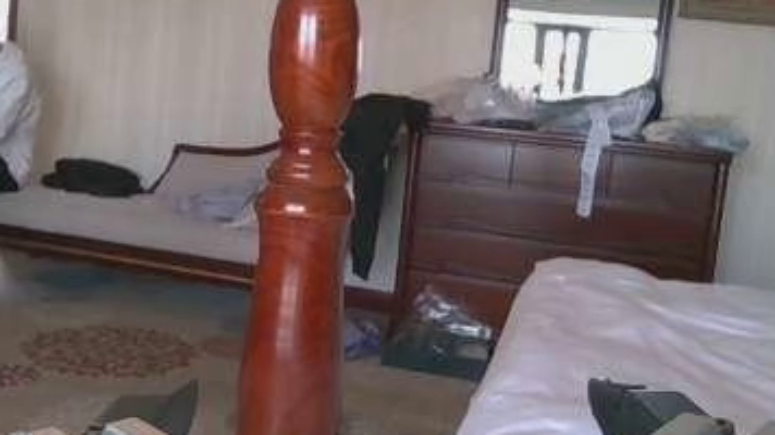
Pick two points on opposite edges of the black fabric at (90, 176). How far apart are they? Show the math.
Physical size: about 40.6 cm
Endpoints: (55, 170), (140, 186)
Apparent size = sqrt((140 - 55)^2 + (186 - 170)^2) = 86 px
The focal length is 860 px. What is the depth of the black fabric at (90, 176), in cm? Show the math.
Depth = focal length * physical size / apparent size = 860 * 40.6 / 86 = 406.0 cm
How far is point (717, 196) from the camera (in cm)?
307.5
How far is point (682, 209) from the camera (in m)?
3.109
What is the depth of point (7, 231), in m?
3.543
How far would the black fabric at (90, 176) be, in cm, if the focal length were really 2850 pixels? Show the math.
Depth = focal length * physical size / apparent size = 2850 * 40.6 / 86 = 1345.5 cm
